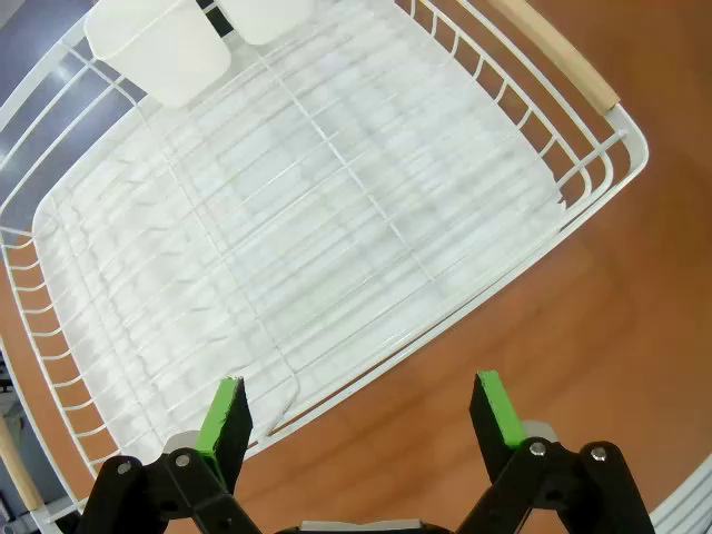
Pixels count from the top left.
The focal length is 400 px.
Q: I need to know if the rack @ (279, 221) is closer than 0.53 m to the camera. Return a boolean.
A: true
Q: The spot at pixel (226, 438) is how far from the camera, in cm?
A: 11.4 cm
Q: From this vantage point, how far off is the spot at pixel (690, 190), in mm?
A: 270 mm
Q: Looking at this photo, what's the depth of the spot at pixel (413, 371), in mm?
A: 288 mm
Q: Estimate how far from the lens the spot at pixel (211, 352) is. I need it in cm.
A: 30.7 cm
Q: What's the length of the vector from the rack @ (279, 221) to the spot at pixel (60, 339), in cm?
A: 26.5 cm
